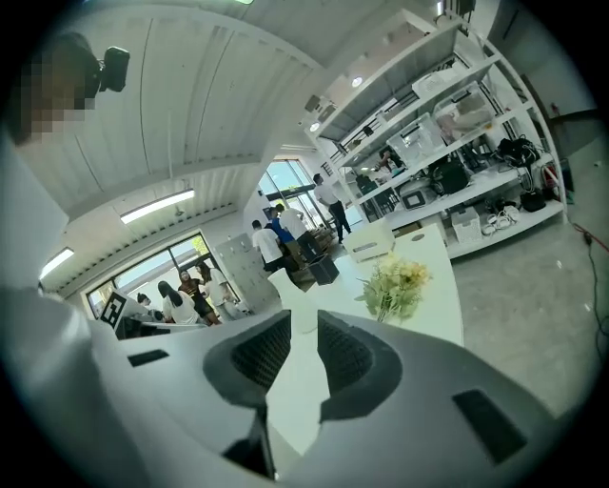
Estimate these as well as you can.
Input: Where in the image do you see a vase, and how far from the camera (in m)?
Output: (290, 291), 0.4 metres
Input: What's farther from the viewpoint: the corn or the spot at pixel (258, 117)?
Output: Not in this picture
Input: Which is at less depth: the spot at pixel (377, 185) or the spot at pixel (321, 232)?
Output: The spot at pixel (377, 185)
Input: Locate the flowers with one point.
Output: (398, 283)
